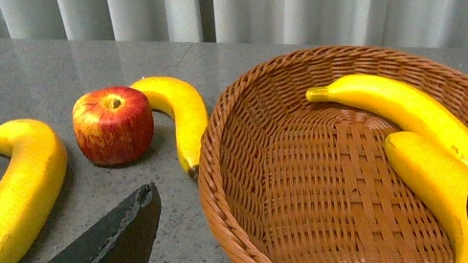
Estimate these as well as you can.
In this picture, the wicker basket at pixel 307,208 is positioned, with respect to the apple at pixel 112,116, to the right.
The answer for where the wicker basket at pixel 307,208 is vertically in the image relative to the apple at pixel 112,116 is down.
